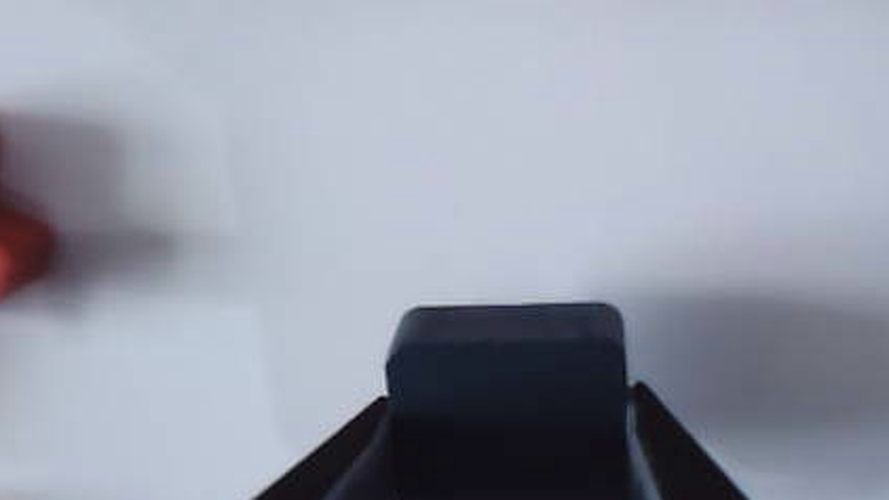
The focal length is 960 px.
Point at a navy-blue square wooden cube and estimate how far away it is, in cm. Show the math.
Position in the image: (505, 391)
Edge pixels: (392, 426), (625, 421)
Apparent size = sqrt((625 - 392)**2 + (426 - 421)**2) = 233 px
Physical size ~ 2.8 cm
Distance = focal length * physical size / apparent size = 960 * 2.8 / 233 = 11.5 cm
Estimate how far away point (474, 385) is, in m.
0.113
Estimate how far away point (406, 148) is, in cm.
14.4
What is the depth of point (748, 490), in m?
0.159
